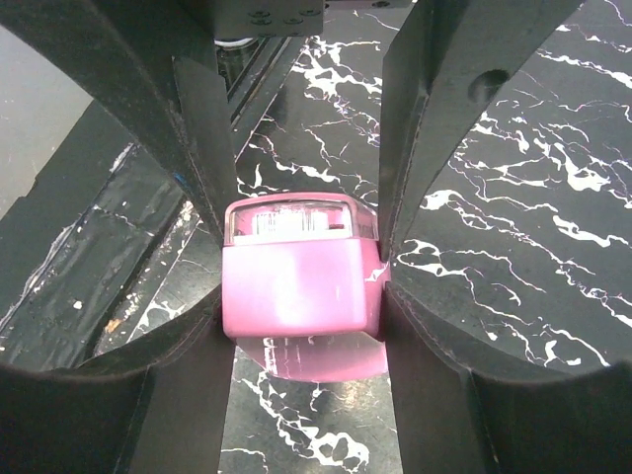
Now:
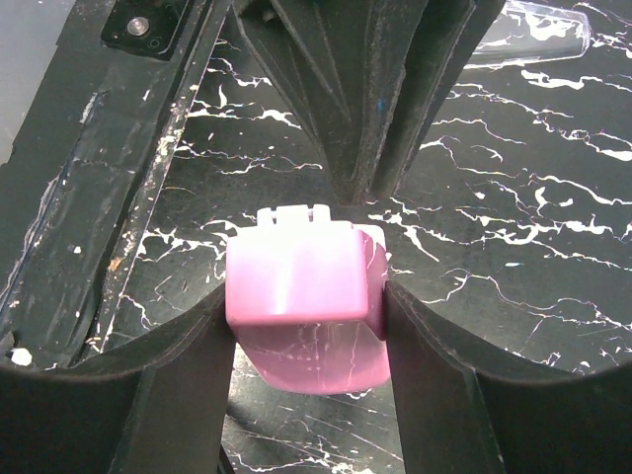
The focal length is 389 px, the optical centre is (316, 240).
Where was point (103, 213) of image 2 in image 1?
[112, 271]
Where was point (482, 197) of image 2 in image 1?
[494, 338]
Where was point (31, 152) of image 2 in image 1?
[52, 190]
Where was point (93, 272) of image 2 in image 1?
[89, 332]
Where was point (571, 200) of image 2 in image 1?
[579, 360]
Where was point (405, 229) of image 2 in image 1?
hidden
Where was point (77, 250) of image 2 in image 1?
[77, 305]
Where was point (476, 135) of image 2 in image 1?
[499, 273]
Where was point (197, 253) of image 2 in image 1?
hidden
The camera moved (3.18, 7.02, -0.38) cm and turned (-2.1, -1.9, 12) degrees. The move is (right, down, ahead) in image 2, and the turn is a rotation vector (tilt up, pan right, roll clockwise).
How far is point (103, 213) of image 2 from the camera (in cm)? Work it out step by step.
Match in image 1: (112, 271)
Lens distortion: small
With the camera's turn undone = (112, 271) rotated by (2.1, 1.9, -12) degrees = (138, 296)
Parallax in y = 296 - 213 = 83 px
Pixels from centre = 296 - 240 = 56 px
Depth = (focal length · move down - pixels from centre · move ahead) / parallax = (389 · 7.02 - 56 · (-0.38)) / 83 = (2730.78 - (-21.28)) / 83 = 2752.06 / 83 = 33.2 cm
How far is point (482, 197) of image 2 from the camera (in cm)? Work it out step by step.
Match in image 1: (494, 338)
Lens distortion: small
With the camera's turn undone = (494, 338) rotated by (2.1, 1.9, -12) degrees = (524, 284)
Parallax in y = 284 - 197 = 87 px
Pixels from centre = 284 - 240 = 44 px
Depth = (focal length · move down - pixels from centre · move ahead) / parallax = (389 · 7.02 - 44 · (-0.38)) / 87 = (2730.78 - (-16.72)) / 87 = 2747.5 / 87 = 31.6 cm
